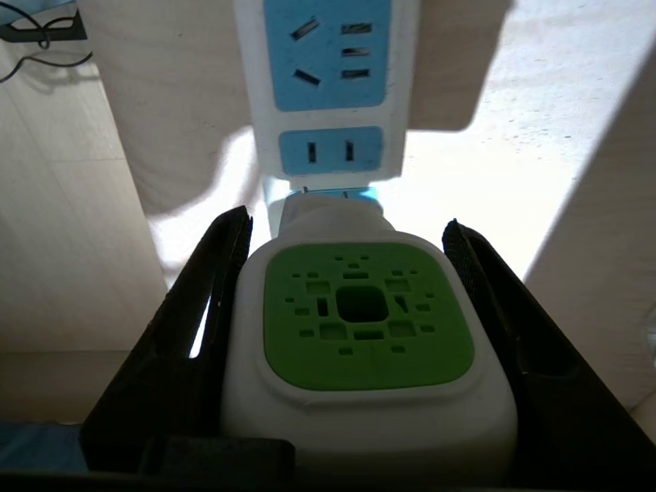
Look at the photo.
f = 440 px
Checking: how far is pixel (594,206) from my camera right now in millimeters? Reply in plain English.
The distance between the lens and pixel (594,206) is 221 mm.

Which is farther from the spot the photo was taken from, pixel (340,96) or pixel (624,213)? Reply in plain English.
Ranking pixel (340,96) and pixel (624,213) by depth, the farther comes out as pixel (624,213).

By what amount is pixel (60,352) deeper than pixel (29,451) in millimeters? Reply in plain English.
From the viewpoint, pixel (60,352) is farther than pixel (29,451) by approximately 398 mm.

